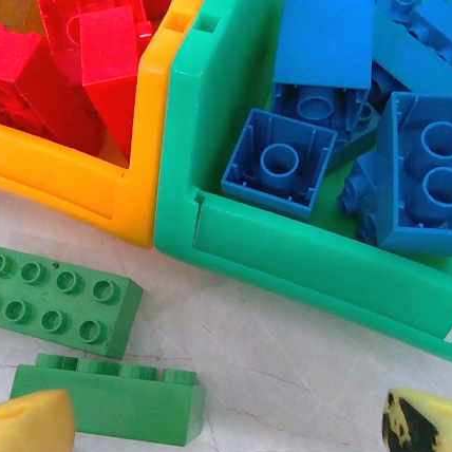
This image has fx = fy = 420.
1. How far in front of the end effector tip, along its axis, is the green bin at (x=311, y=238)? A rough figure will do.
5cm
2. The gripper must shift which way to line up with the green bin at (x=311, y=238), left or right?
right
